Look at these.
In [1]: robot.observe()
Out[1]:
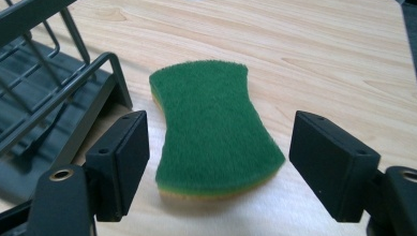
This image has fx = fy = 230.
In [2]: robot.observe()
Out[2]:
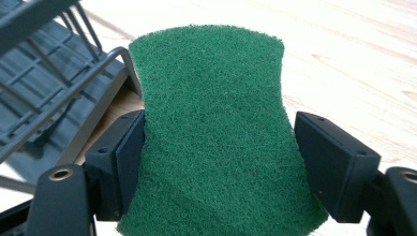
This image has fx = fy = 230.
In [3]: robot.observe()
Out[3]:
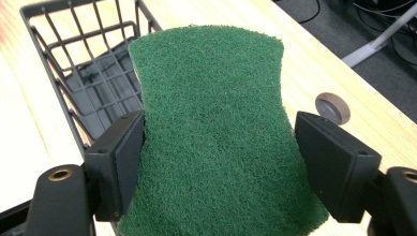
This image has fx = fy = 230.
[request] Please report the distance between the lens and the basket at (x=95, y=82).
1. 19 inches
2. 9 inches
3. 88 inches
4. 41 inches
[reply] 2. 9 inches
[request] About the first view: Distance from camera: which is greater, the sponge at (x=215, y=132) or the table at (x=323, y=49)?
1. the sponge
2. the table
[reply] 2. the table
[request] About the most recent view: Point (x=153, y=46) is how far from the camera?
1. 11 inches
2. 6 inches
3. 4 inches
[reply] 3. 4 inches
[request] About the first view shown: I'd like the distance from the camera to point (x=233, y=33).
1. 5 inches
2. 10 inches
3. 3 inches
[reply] 2. 10 inches
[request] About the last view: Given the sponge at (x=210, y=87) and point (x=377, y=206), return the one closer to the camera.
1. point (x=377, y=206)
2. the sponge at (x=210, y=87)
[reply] 1. point (x=377, y=206)
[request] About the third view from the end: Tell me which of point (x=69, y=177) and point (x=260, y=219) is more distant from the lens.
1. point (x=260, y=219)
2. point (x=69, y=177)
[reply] 1. point (x=260, y=219)
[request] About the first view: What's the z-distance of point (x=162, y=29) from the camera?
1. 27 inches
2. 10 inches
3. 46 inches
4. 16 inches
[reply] 2. 10 inches
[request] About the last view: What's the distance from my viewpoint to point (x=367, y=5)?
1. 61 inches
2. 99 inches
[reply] 1. 61 inches
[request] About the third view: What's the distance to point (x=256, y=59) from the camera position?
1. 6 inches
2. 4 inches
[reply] 2. 4 inches
